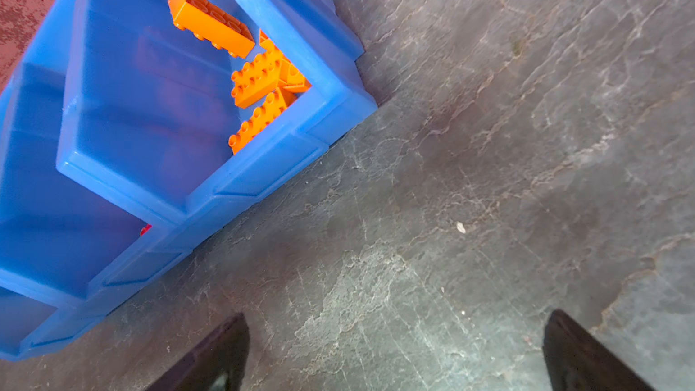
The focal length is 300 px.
Prompt: How much space is there between your fingertips and the orange two-by-four brick at pixel (197, 15) (centimetres)?
Response: About 27.7 cm.

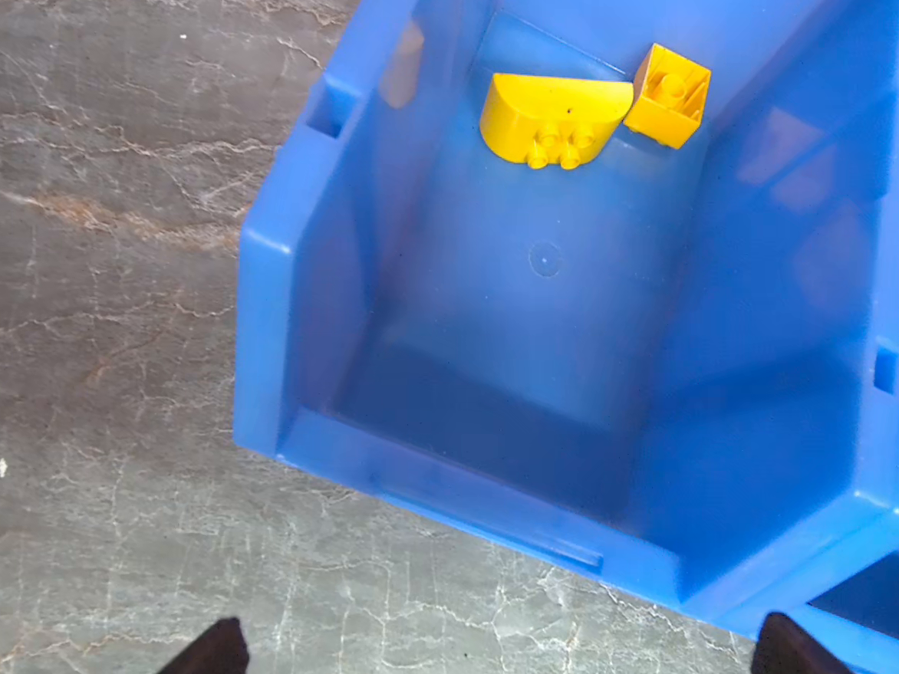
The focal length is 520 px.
Prompt: How much space is there between your fingertips and the small yellow block at pixel (671, 80) (centimetres)?
Response: About 24.4 cm.

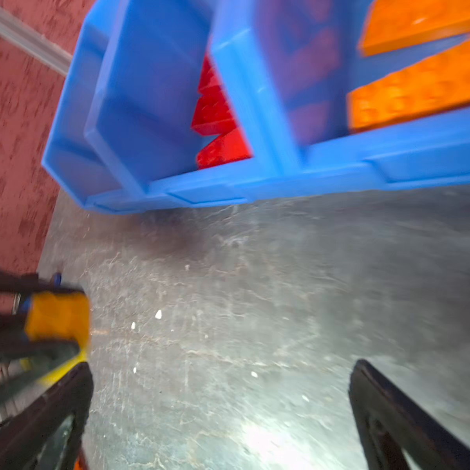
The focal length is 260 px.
Prompt: How much space is there between your fingertips and the yellow block at pixel (58, 312) (centimetres)?
Response: About 10.9 cm.

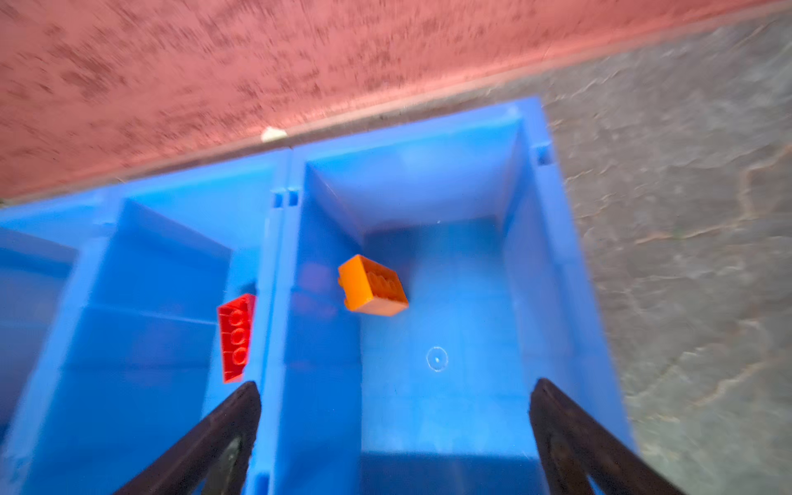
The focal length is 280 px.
Prompt: How much space is there between your fingertips and the red lego at pixel (235, 313) (centimetres)?
Response: About 20.5 cm.

